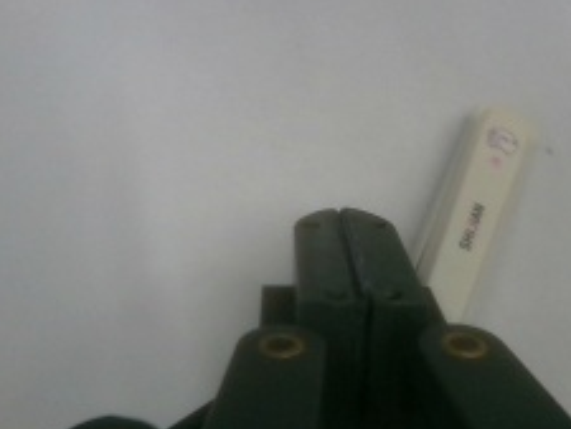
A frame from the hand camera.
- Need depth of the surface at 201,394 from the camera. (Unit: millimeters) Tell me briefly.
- Approximately 104 millimetres.
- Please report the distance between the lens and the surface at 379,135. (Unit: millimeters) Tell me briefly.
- Maybe 127 millimetres.
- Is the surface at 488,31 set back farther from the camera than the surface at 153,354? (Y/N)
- Y
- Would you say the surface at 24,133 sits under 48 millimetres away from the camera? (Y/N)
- N
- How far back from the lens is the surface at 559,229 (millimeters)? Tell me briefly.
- Maybe 123 millimetres.
